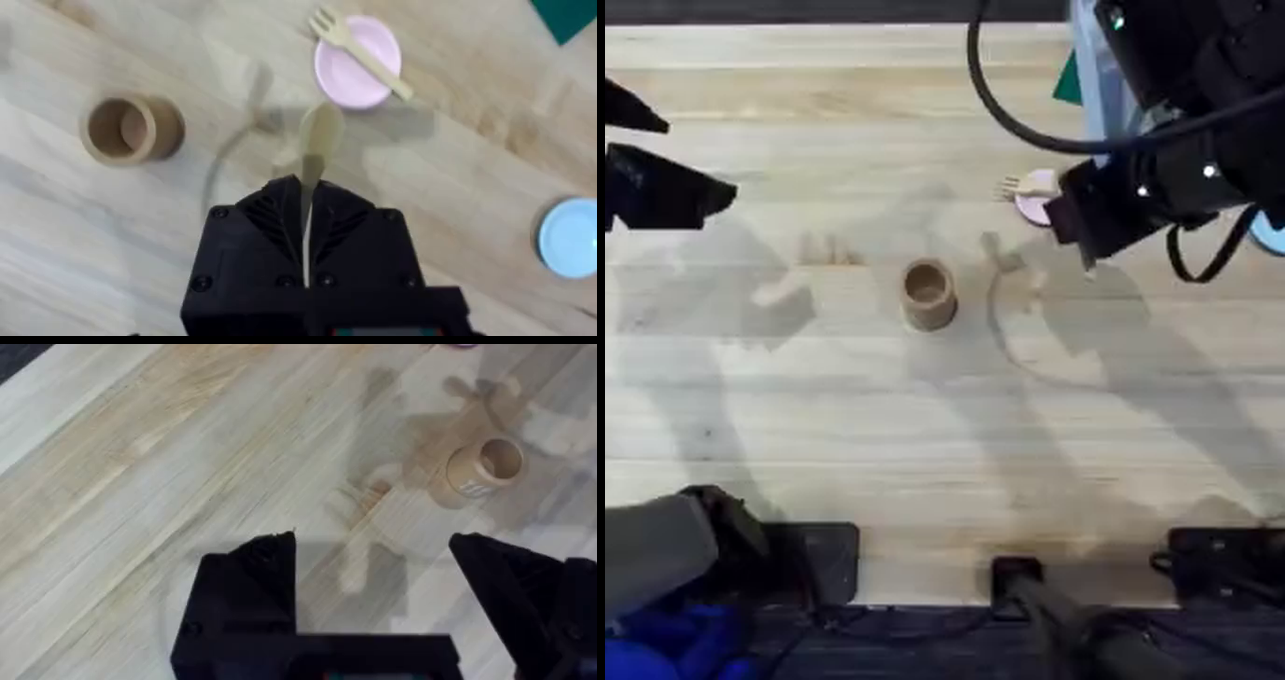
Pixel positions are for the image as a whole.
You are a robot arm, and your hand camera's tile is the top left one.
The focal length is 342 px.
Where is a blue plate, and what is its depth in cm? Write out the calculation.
Location: (567, 237)
Edge pixels: (565, 197), (565, 277)
Size in the image = 277 - 197 = 80 px
Real size ≈ 8.1 cm
Depth = focal length · real size / size in the image = 342 · 8.1 / 80 = 34.6 cm
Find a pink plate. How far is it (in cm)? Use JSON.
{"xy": [367, 79], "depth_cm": 31.8}
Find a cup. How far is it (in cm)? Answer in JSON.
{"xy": [131, 129], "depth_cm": 30.6}
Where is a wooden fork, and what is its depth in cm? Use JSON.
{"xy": [360, 51], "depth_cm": 30.7}
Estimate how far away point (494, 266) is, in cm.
35.0
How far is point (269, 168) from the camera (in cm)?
32.7
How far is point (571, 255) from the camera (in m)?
0.346
